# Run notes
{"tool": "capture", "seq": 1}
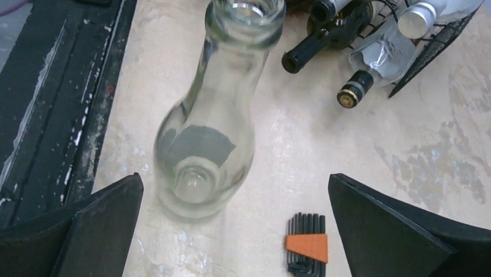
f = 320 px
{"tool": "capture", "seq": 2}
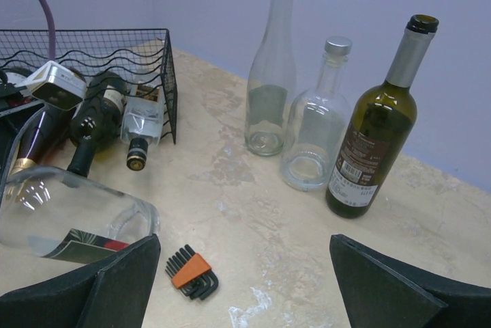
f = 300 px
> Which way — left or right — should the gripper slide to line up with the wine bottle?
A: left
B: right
B
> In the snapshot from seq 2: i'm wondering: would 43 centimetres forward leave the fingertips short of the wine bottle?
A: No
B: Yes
A
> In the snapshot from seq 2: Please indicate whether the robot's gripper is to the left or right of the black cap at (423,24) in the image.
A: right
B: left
B
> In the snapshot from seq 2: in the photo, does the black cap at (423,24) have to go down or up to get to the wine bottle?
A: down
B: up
A
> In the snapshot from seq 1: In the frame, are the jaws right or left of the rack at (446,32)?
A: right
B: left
B
